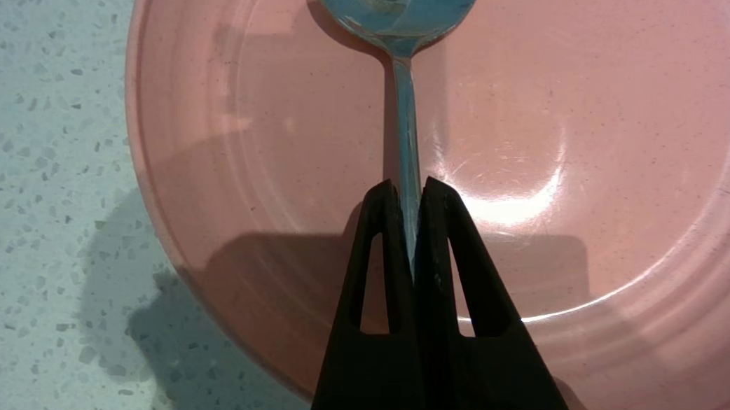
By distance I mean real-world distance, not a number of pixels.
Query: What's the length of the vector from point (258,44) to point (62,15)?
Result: 7.2cm
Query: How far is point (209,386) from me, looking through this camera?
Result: 13.0cm
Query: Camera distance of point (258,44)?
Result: 13.7cm
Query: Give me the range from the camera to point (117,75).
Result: 14.8cm
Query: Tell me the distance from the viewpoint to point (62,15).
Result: 15.2cm
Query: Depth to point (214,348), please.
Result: 13.2cm
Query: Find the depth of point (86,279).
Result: 13.8cm
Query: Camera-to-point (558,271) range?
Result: 12.6cm
